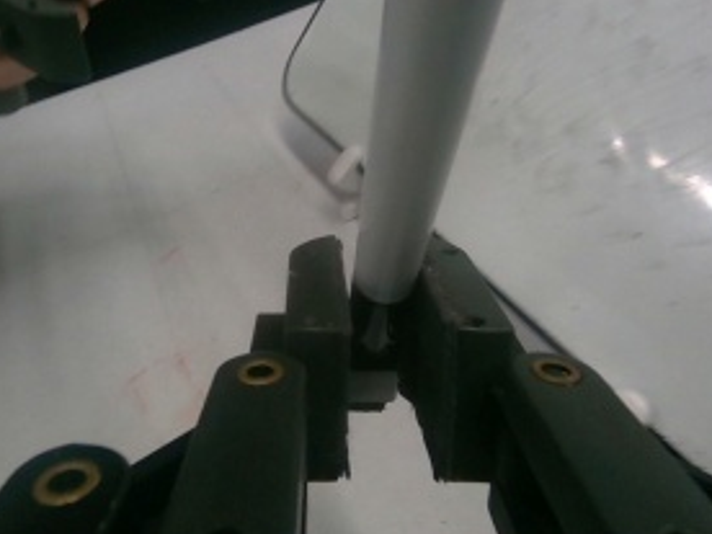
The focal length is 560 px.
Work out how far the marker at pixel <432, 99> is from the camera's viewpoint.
That's 6 cm.
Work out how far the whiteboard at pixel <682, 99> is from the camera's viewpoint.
That's 18 cm.
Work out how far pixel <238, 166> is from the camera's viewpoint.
That's 36 cm.
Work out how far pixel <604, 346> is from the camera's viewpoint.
That's 17 cm.
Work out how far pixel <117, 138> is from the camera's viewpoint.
That's 42 cm.
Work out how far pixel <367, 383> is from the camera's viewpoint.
That's 10 cm.
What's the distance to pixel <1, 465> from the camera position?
Depth: 23 cm.
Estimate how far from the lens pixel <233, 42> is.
The camera is 51 cm from pixel <233, 42>.
